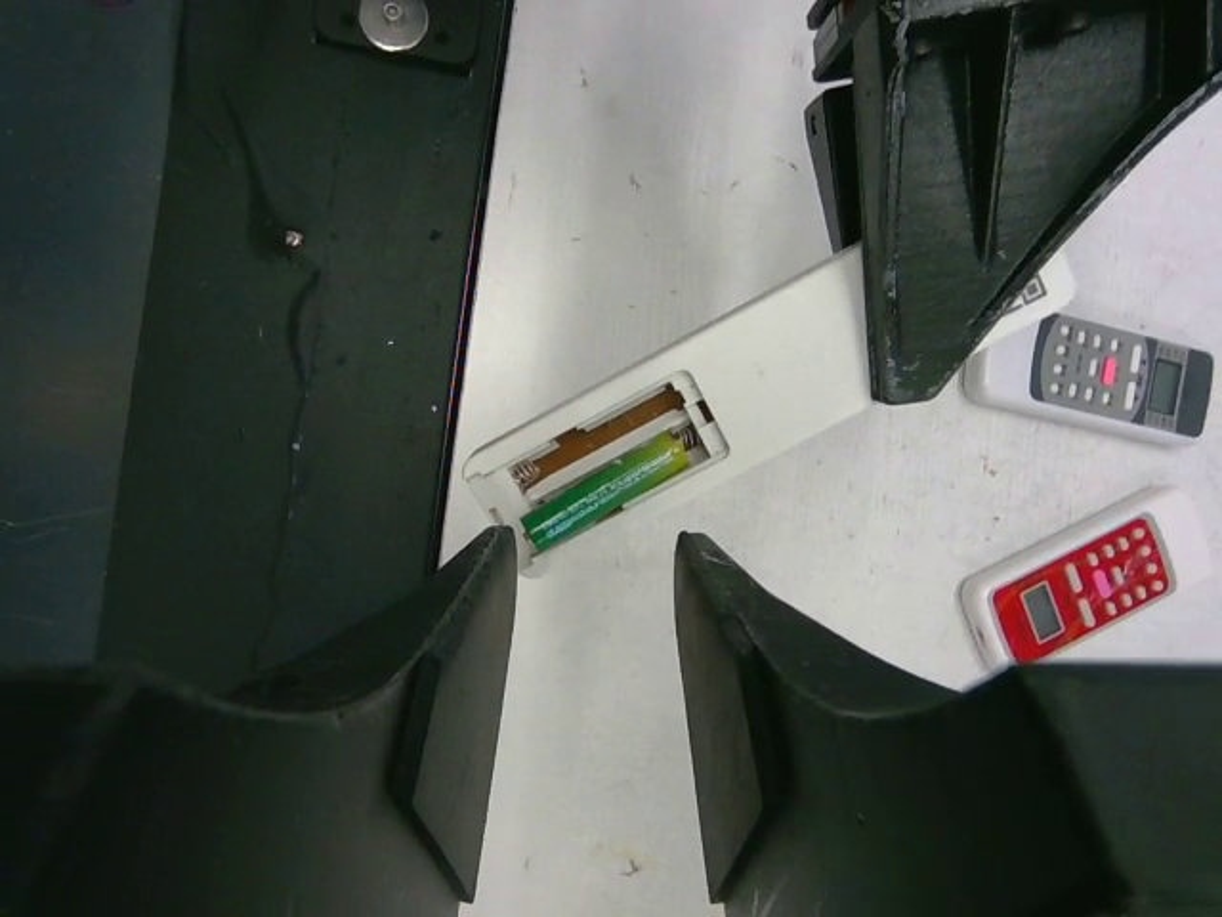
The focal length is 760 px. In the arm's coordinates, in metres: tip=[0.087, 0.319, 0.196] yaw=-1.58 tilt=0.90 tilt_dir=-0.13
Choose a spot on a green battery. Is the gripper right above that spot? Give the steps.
Green battery: at (659, 459)
Spot straight below the gripper: (572, 536)
Error right in the image: about 0.020 m
Error up in the image: about 0.019 m
Image right, in the arm's axes = (cos(yaw), sin(yaw)) = (cos(-1.58), sin(-1.58)) = (-0.009, -1.000)
Image up, in the arm's axes = (-sin(yaw), cos(yaw)) = (1.000, -0.009)
Move = error right * image right + error up * image up = 0.020 * (-0.009, -1.000) + 0.019 * (1.000, -0.009) = (0.019, -0.020) m
Goal = tip + move = (0.087, 0.319) + (0.019, -0.020) = (0.106, 0.299) m
Length of the move = sqrt(0.019^2 + (-0.020)^2) = 0.028 m
Lined up (within 0.02 m)? 0.028 >= 0.02, so no
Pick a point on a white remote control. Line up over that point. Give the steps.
White remote control: at (1066, 371)
Spot straight below the gripper: (572, 536)
Error right in the image: about 0.261 m
Error up in the image: about 0.066 m
Image right, in the arm's axes = (cos(yaw), sin(yaw)) = (cos(-1.58), sin(-1.58)) = (-0.009, -1.000)
Image up, in the arm's axes = (-sin(yaw), cos(yaw)) = (1.000, -0.009)
Move = error right * image right + error up * image up = 0.261 * (-0.009, -1.000) + 0.066 * (1.000, -0.009) = (0.064, -0.262) m
Goal = tip + move = (0.087, 0.319) + (0.064, -0.262) = (0.151, 0.057) m
Length of the move = sqrt(0.064^2 + (-0.262)^2) = 0.270 m
Lined up before moving (within 0.02 m)? 0.270 >= 0.02, so no
